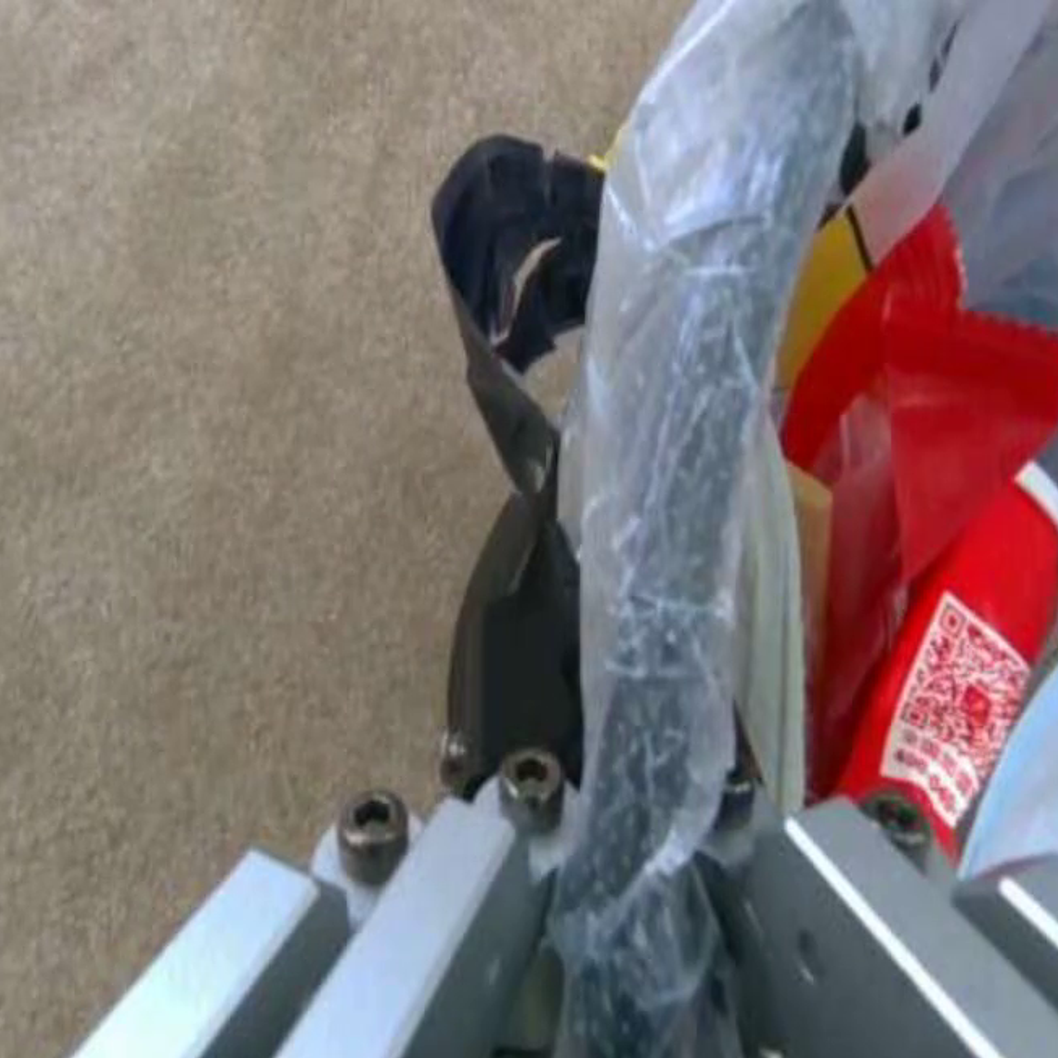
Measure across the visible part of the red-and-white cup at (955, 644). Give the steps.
Physical span ≈ 2.6 cm
Opposite edges: (903, 622), (1029, 677)
Apparent span = √((1029 - 903)² + (677 - 622)²) = 137 px
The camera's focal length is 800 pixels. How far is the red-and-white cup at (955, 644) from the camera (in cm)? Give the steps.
Distance from the camera = focal length × physical span / apparent span = 800 × 2.6 / 137 = 15.2 cm
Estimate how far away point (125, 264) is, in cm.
44.7
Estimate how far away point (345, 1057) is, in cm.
6.5
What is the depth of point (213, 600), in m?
0.391
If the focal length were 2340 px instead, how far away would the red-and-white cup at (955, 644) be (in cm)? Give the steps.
Distance from the camera = focal length × physical span / apparent span = 2340 × 2.6 / 137 = 44.4 cm
